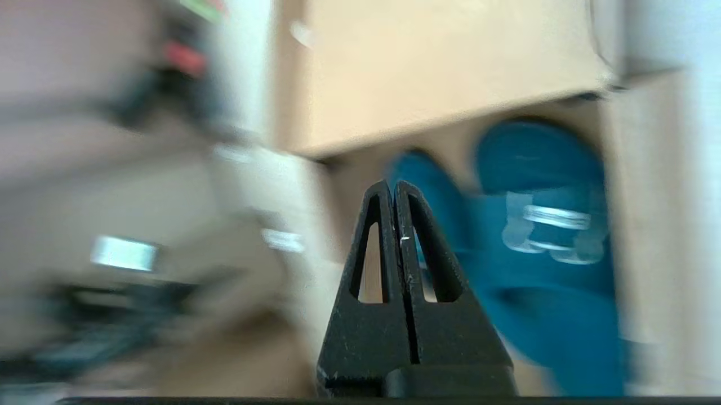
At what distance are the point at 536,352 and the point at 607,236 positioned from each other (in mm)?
142

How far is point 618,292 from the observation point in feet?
1.000

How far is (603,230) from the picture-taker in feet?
0.981

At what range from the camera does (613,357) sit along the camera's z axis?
0.320 metres

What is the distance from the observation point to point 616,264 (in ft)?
0.981

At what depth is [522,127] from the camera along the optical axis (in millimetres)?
317

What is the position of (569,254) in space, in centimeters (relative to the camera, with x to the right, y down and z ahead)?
(18.2, 4.4, 31.6)

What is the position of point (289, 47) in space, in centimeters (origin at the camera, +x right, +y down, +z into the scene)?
(-9.0, -19.3, 44.5)

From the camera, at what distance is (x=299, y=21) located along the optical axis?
437 mm

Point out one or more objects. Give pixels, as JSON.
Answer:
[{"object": "shoes", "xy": [535, 236]}]

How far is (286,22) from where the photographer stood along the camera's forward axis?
1.425ft

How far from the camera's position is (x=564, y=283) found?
1.069ft

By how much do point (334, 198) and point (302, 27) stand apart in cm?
22.1

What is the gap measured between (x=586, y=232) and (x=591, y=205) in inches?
0.93
